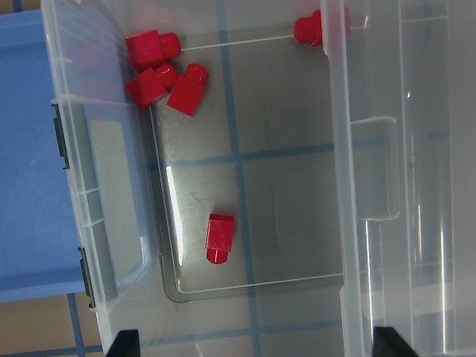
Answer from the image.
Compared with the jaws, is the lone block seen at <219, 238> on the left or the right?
Left.

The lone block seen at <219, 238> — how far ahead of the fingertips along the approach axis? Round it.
29 cm.

